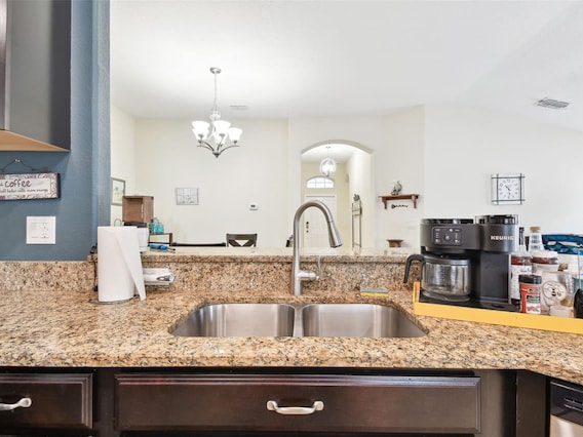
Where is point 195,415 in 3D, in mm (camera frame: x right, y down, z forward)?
(-214, 441, 677)

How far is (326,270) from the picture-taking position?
1262 mm

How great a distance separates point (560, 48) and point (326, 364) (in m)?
3.96

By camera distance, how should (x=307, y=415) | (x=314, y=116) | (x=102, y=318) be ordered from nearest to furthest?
(x=307, y=415)
(x=102, y=318)
(x=314, y=116)

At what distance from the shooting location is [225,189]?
5.28 metres

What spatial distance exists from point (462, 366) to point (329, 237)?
1.74ft

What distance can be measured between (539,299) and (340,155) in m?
7.30

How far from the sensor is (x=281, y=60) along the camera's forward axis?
3284mm

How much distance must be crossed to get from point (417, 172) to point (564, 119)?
2.30 m

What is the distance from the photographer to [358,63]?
3.34 meters

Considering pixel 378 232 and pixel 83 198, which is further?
pixel 378 232

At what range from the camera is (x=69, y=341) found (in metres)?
0.73

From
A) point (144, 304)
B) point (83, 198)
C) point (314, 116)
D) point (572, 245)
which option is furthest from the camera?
point (314, 116)

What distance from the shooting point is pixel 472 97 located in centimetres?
422

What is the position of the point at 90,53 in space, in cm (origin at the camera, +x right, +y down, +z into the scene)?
(-85, -70, 129)

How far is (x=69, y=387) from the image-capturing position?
2.23 feet

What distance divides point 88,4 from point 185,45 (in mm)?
1924

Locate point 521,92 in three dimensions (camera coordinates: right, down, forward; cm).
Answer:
(299, -163, 388)

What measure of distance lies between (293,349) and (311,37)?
300 cm

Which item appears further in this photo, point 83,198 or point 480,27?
point 480,27

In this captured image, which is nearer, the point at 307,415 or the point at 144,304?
the point at 307,415

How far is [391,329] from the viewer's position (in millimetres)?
1103

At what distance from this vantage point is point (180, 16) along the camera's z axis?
2.62m
